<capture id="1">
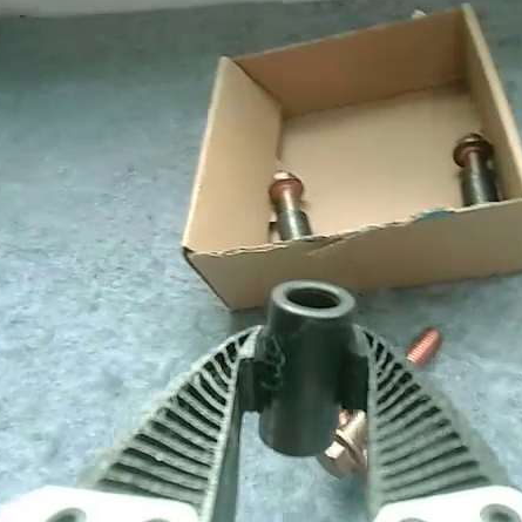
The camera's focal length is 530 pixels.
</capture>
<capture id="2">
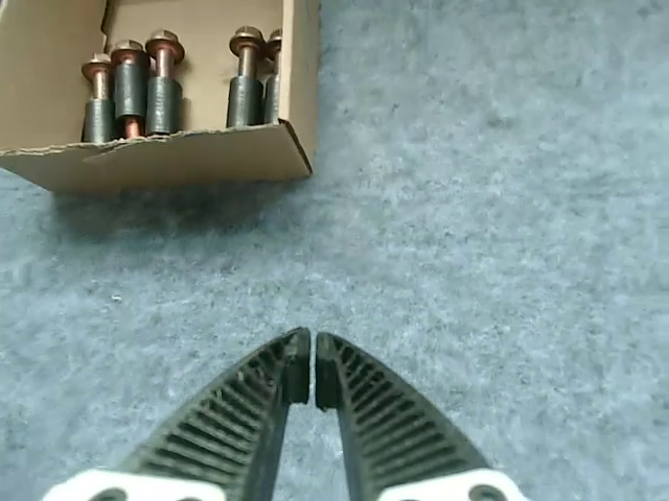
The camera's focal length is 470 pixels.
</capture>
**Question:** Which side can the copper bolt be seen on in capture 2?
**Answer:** left

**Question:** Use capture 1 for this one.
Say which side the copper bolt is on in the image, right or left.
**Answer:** right

